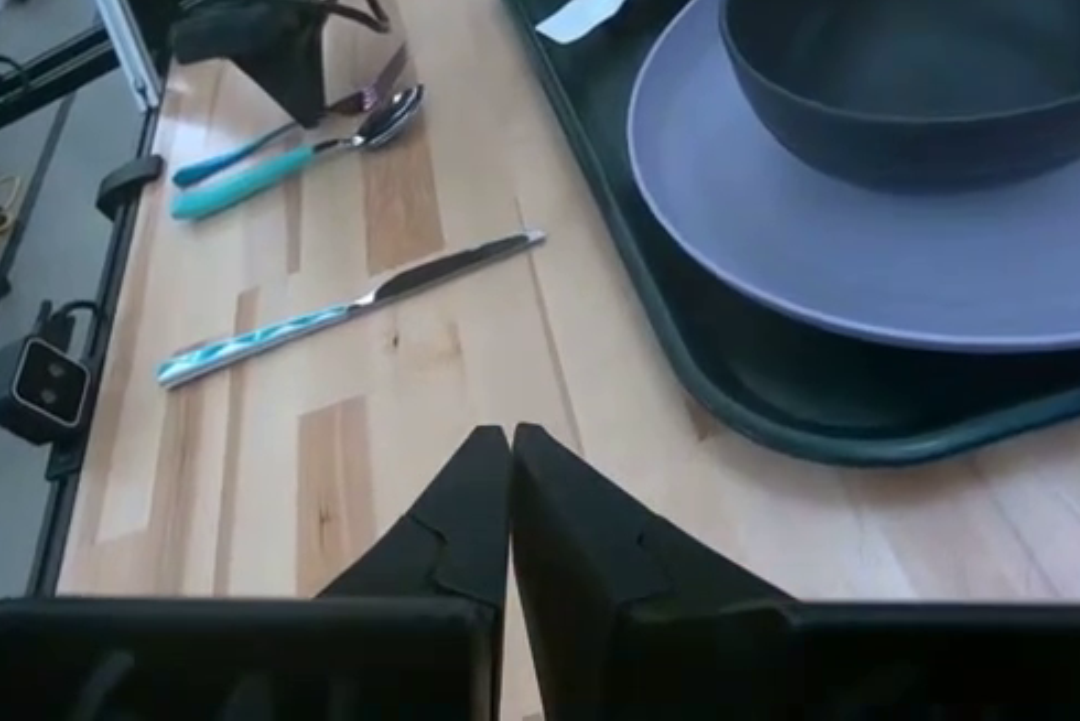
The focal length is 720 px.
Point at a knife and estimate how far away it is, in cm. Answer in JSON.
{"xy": [206, 358], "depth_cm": 40.1}
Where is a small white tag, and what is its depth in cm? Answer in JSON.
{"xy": [598, 3], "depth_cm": 42.0}
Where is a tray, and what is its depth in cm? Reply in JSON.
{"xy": [847, 402], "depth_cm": 25.1}
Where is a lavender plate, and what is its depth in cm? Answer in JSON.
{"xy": [990, 270], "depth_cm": 25.2}
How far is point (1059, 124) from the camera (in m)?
0.202
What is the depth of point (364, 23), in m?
0.535
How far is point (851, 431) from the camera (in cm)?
24.1
